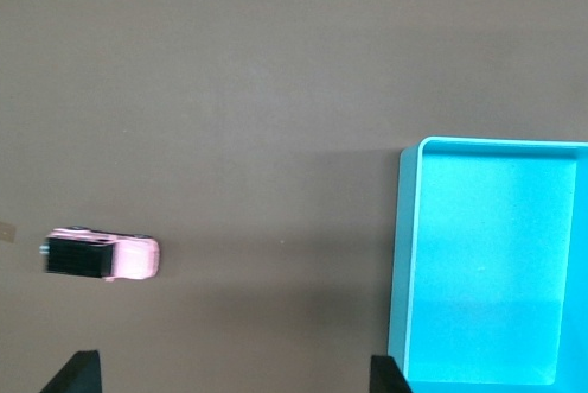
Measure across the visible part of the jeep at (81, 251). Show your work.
True span ≈ 13.5 cm
Endpoints: (40, 247), (159, 261)
Apparent span = √((159 - 40)² + (261 - 247)²) = 120 px
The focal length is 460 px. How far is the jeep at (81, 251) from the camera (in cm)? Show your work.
Depth = focal length · true span / apparent span = 460 · 13.5 / 120 = 51.8 cm
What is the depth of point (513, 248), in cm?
57.9
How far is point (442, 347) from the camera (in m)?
0.588
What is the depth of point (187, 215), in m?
0.580
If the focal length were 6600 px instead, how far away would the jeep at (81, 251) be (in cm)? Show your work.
Depth = focal length · true span / apparent span = 6600 · 13.5 / 120 = 742.5 cm
